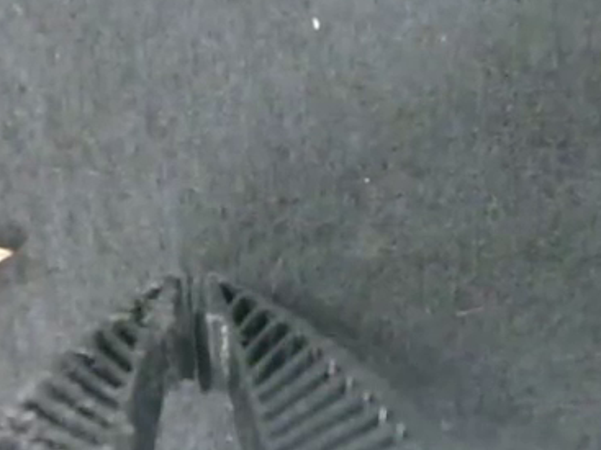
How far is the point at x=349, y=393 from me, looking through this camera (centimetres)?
9.4
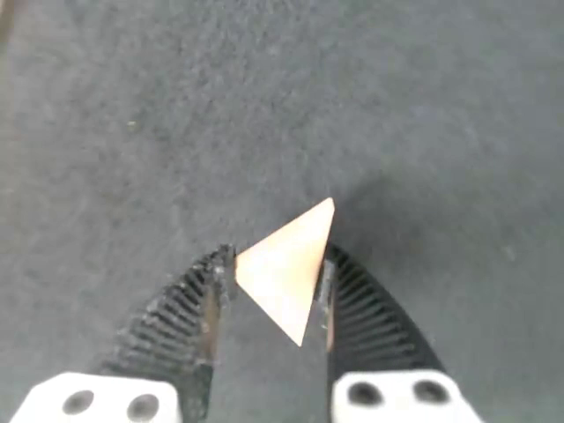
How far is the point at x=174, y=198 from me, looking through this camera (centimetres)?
14.7
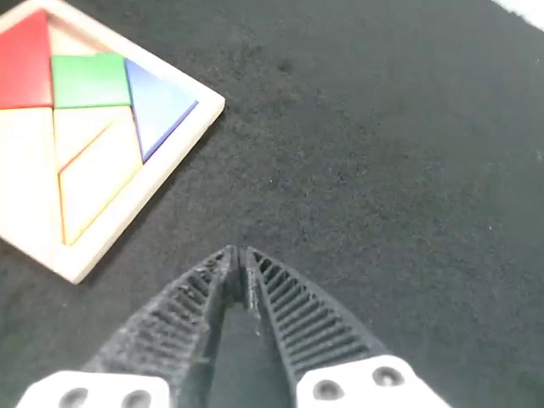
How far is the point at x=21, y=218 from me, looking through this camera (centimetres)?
16.4
